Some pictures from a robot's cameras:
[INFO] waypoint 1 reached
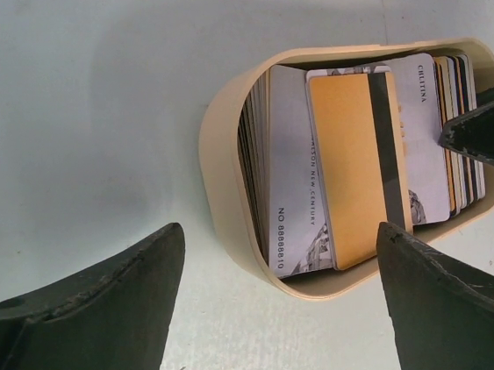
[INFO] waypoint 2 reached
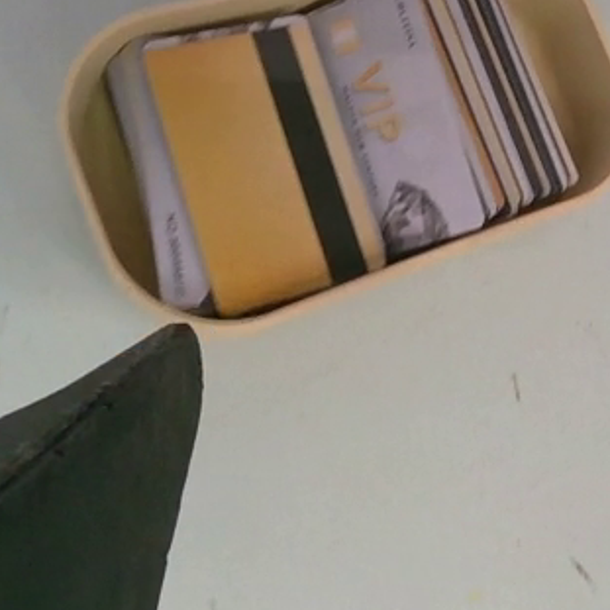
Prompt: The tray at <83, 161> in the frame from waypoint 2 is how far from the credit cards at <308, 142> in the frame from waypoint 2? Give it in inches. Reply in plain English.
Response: 2.7 in

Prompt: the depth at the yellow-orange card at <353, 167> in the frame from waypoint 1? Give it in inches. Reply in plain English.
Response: Close to 6.7 in.

